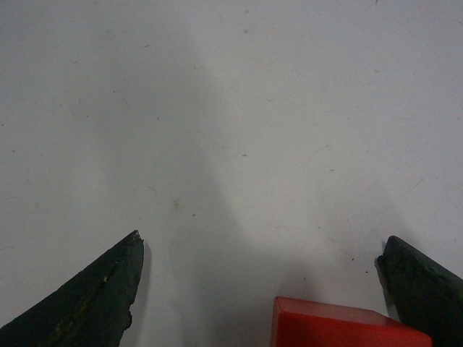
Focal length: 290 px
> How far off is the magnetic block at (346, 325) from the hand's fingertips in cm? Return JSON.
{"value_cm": 3.8}
